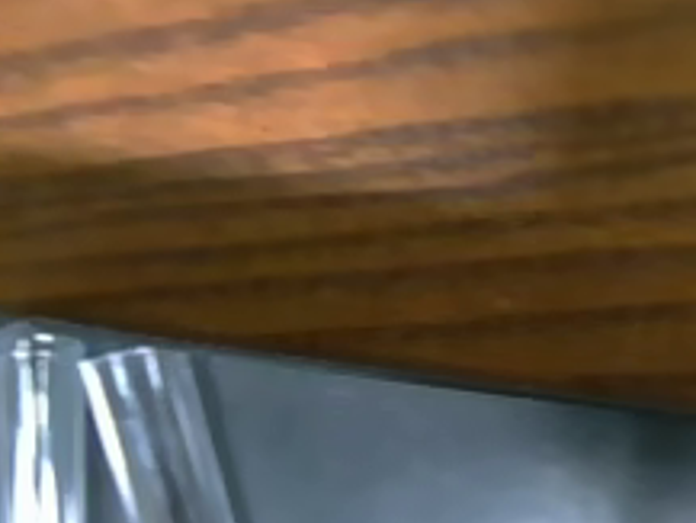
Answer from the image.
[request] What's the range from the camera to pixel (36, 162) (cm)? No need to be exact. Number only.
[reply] 20
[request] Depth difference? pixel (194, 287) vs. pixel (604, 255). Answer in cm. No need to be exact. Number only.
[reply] 3
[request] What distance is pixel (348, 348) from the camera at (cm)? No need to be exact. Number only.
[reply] 18
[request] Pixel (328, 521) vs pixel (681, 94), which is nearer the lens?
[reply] pixel (681, 94)
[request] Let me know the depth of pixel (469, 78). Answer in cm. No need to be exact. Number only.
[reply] 17
